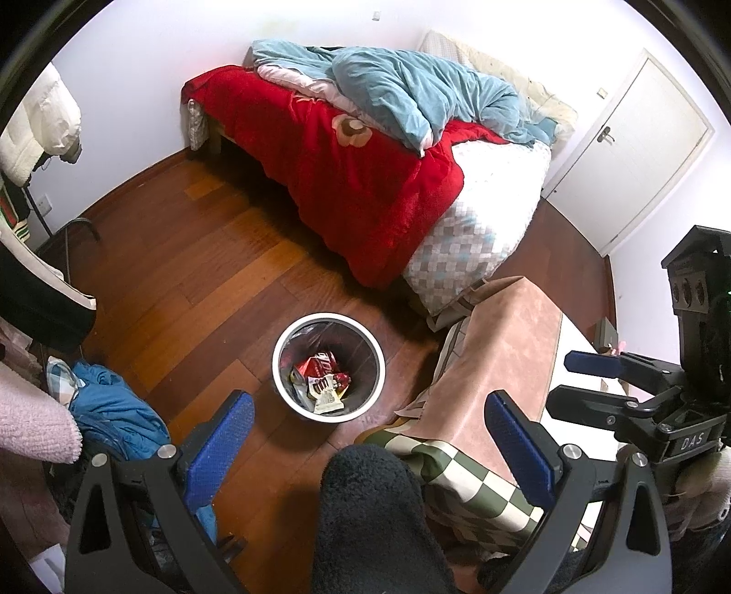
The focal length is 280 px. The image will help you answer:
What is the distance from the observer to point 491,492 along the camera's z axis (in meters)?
0.368

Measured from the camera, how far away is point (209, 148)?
116.5 centimetres

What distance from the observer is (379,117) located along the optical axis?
61.2cm

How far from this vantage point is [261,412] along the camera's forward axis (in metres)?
0.719

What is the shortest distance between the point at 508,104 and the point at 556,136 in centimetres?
99.0

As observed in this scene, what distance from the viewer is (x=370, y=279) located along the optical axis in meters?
0.915

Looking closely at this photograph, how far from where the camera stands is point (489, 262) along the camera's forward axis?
2.178 ft

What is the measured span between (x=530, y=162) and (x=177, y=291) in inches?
67.17

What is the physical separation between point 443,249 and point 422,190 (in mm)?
166

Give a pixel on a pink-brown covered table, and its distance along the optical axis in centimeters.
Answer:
(498, 357), 50.4 centimeters

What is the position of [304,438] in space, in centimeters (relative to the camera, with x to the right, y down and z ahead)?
(-18.0, 36.2, 71.8)

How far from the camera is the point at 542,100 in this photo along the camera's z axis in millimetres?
1446

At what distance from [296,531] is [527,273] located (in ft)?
5.196

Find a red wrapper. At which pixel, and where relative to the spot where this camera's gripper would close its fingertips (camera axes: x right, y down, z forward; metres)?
[318,366], offset (-0.130, 0.110, 0.577)

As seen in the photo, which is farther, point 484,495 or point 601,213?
point 601,213

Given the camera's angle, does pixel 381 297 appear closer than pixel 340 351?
No

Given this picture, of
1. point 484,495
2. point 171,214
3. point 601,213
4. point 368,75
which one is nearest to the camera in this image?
point 484,495

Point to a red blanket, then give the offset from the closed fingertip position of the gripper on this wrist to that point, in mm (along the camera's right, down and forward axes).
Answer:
[347,169], offset (-58, -433, 594)

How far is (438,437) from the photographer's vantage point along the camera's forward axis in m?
0.413

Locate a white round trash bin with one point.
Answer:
(329, 415)

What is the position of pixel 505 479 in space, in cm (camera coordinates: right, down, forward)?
(23.9, 29.7, 38.3)
